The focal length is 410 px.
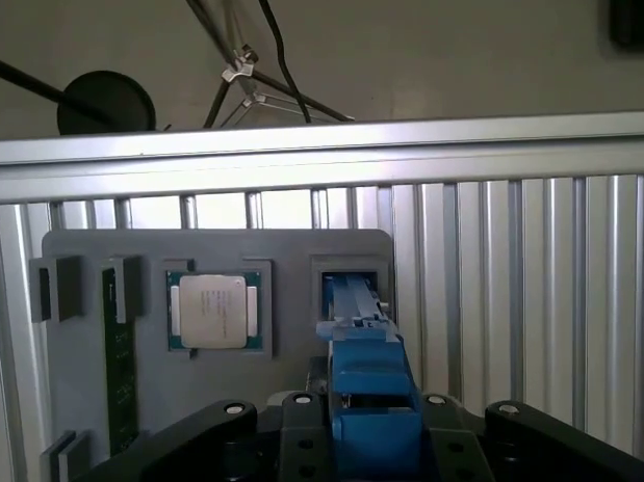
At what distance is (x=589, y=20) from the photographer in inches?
41.47

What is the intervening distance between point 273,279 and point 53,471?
15.9 cm

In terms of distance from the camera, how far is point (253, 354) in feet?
0.780

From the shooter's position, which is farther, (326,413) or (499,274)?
(499,274)

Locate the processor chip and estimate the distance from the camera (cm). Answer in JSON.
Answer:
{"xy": [212, 311], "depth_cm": 23.2}

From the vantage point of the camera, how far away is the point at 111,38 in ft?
3.336

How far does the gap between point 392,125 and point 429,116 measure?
33.93 inches

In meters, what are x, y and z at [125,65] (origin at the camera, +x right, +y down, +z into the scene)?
(-0.488, -0.435, 1.018)

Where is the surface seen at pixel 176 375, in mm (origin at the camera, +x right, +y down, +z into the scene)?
(-85, 79, 239)

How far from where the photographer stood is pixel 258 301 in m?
0.235

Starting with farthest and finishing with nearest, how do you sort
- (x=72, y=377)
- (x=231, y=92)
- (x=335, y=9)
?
1. (x=335, y=9)
2. (x=231, y=92)
3. (x=72, y=377)

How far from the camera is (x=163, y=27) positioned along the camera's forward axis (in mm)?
1020

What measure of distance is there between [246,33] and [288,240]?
95.5 centimetres

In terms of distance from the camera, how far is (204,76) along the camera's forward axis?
102.3 centimetres

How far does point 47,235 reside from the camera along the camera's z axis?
24.3cm

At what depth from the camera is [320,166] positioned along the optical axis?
251mm

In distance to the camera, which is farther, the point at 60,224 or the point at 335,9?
the point at 335,9

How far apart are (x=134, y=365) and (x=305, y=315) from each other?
10.4 cm
